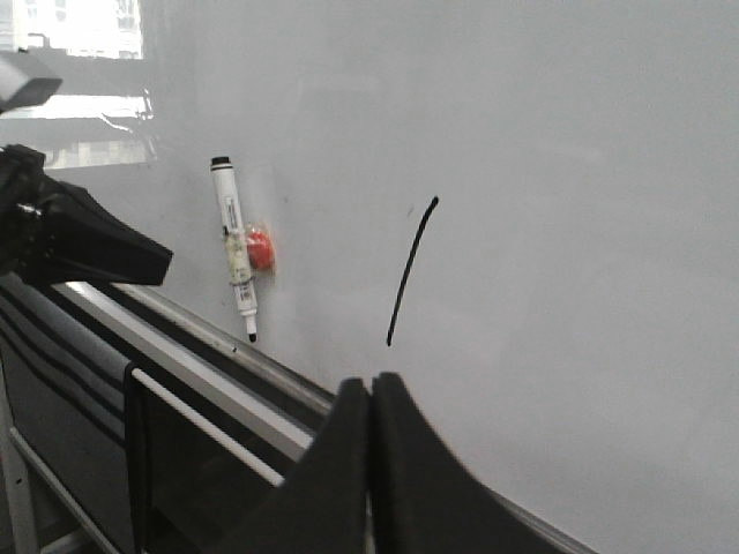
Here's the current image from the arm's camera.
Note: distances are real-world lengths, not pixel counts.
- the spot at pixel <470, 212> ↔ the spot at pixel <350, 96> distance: 10.4 centimetres.
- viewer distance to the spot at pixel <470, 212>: 29.6 centimetres.
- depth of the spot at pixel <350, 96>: 33.4 centimetres.
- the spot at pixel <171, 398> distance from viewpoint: 56.0 centimetres.
